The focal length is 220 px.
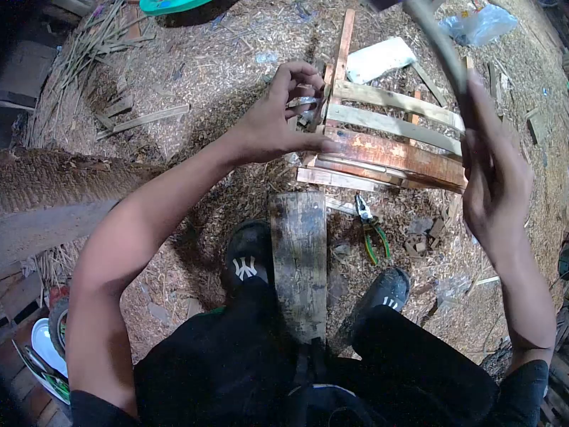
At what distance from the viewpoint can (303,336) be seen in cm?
47.8

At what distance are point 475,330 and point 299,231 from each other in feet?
2.627

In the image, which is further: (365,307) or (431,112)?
(365,307)

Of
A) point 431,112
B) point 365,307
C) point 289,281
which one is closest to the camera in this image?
point 431,112

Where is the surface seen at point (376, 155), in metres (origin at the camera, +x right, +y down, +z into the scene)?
(0.105, -0.068, 0.231)

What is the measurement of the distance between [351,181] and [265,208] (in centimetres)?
20.4

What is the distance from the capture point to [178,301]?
22.14 inches

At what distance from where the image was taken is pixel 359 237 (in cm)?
49.6

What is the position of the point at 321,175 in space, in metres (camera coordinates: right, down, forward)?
(0.080, -0.084, 0.470)

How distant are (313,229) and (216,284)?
12.18 inches

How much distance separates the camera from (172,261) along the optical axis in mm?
552

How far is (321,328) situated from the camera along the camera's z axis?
475 millimetres

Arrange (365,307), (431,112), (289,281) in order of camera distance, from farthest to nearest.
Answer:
1. (365,307)
2. (289,281)
3. (431,112)

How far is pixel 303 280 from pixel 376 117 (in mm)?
356

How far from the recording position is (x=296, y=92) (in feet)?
0.899

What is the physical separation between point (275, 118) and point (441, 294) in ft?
2.018

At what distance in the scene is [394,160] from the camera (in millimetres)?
229

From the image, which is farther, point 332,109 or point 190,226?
point 190,226

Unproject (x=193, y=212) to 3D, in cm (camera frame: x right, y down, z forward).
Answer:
(-21.1, -0.2, 47.5)

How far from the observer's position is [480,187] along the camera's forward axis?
0.122m

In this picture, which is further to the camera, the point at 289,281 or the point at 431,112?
the point at 289,281

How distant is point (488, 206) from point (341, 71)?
22.8 centimetres

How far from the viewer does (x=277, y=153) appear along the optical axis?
0.777 feet
